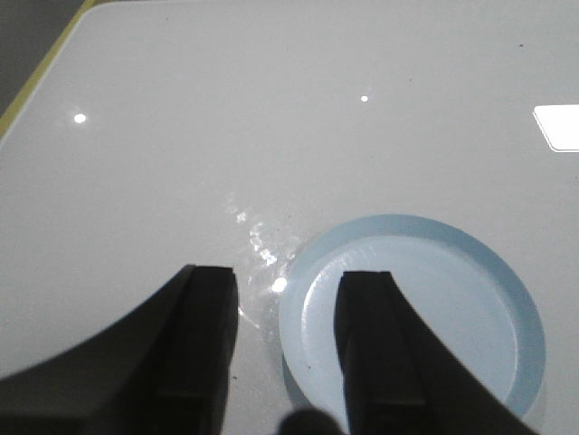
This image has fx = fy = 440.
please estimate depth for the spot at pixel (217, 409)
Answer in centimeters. roughly 8.2 centimeters
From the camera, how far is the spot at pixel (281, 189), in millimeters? roughly 435 millimeters
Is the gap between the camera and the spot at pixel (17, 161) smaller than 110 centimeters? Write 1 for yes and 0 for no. 1
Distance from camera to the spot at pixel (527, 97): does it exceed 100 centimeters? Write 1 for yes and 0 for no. 0
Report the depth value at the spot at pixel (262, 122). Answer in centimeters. roughly 50.5 centimeters
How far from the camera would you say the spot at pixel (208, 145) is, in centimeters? roughly 48.4 centimeters
